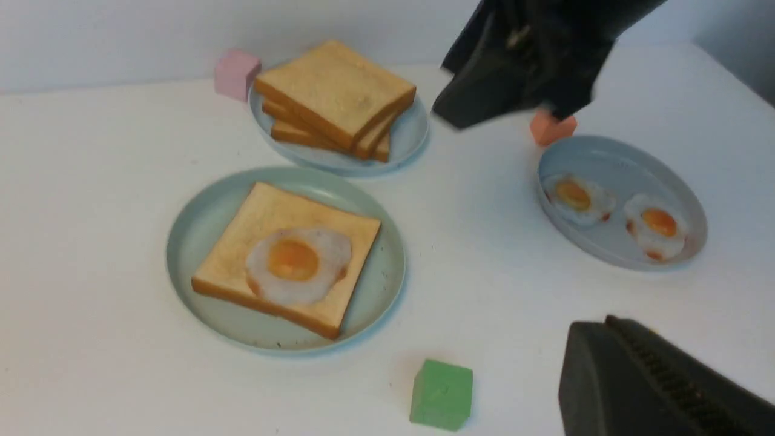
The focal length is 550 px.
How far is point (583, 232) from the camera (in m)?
0.566
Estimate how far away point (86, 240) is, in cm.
43.2
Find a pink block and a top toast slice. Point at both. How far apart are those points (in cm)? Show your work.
Pink block: pixel (238, 67), depth ≈ 55.6 cm
Top toast slice: pixel (332, 86), depth ≈ 54.2 cm
Gap in the image plane ≈ 9.9 cm
Depth gap = 55.6 - 54.2 = 1.4 cm
Straight-line distance = √(gap in the image plane² + depth gap²) = √(9.9² + 1.4²) = 10.0 cm
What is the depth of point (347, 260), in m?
0.432
